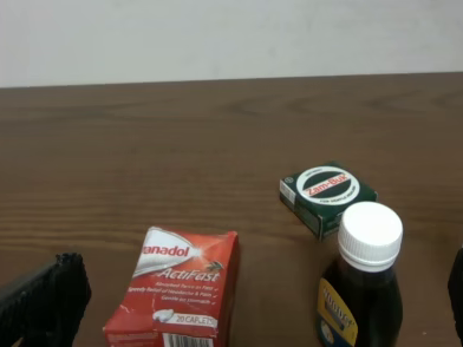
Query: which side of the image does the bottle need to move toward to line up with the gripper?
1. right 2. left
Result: 2. left
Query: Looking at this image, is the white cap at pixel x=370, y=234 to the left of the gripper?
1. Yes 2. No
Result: 2. No
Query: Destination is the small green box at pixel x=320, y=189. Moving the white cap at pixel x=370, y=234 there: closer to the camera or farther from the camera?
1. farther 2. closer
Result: 1. farther
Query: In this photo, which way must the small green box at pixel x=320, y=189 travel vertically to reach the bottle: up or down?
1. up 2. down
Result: 2. down
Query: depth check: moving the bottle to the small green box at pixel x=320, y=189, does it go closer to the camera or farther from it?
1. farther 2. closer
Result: 1. farther
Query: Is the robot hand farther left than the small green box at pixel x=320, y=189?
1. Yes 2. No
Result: 1. Yes
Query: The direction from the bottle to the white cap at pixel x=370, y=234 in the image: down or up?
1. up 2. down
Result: 1. up
